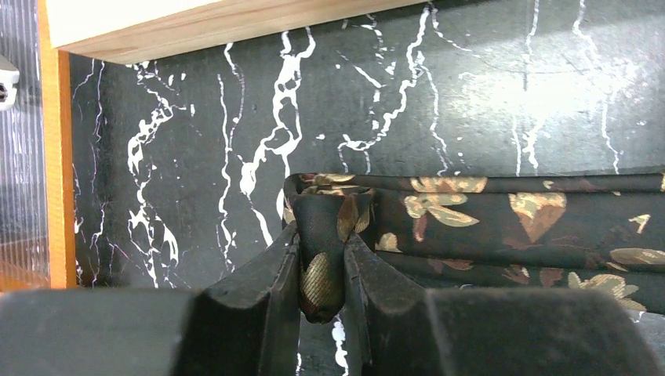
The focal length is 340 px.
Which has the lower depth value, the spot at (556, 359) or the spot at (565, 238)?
spot at (556, 359)
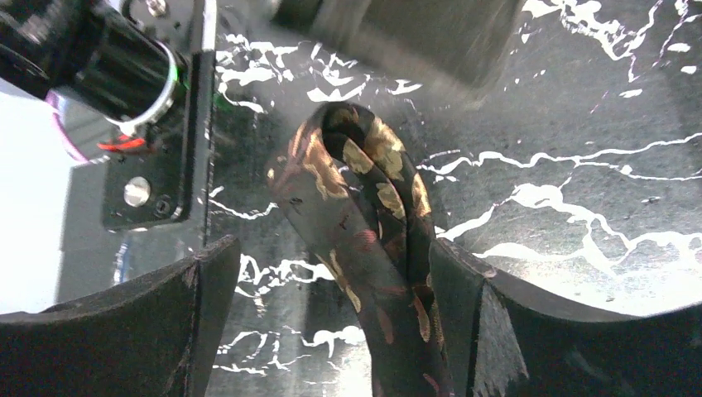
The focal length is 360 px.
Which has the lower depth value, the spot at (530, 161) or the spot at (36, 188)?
spot at (530, 161)
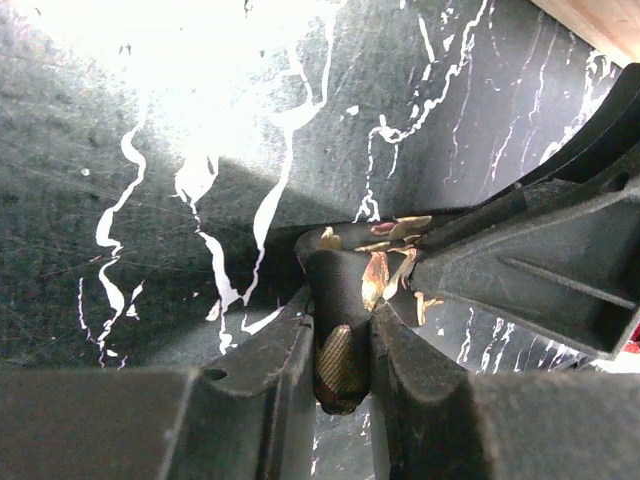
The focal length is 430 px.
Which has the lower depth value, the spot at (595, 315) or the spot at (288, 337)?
spot at (288, 337)
